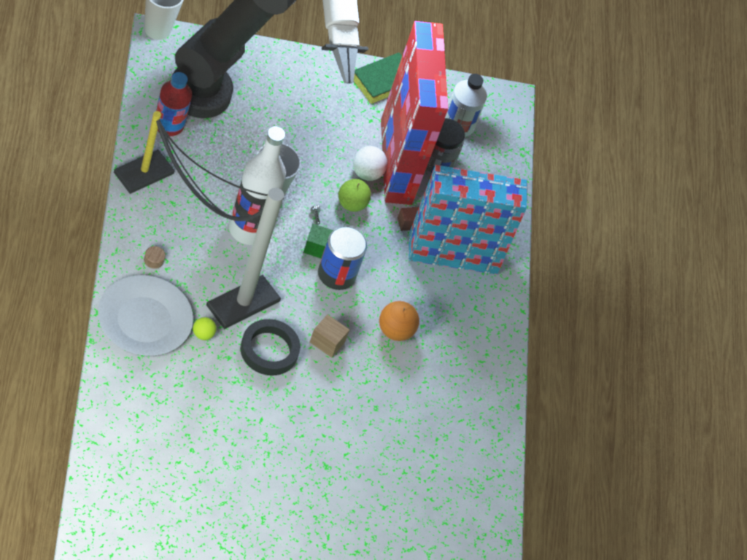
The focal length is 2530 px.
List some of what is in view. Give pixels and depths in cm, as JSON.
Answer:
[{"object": "block", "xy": [316, 240], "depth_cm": 475.7}, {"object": "plate", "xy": [145, 315], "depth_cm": 463.1}]

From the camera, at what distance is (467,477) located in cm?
458.5

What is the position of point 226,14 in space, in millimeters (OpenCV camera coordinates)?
(-273, -494, 4695)

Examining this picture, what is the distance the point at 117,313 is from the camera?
181.88 inches

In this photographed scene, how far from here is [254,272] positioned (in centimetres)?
458.3

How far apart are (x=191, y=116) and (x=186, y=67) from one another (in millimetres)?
119

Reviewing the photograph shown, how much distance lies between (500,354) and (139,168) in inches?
30.30

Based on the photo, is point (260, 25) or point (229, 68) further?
point (229, 68)

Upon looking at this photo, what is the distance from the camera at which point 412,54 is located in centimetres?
474.8

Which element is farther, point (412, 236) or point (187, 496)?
point (412, 236)

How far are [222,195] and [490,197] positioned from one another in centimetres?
52.7

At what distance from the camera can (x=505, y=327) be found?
15.711 ft

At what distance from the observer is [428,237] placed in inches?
187.43

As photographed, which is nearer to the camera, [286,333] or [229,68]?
[286,333]

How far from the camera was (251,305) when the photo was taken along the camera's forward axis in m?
4.68

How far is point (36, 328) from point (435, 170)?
1109 millimetres

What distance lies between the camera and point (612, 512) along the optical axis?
17.691ft

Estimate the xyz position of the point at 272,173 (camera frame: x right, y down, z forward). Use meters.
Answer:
(-0.184, -0.193, 4.607)
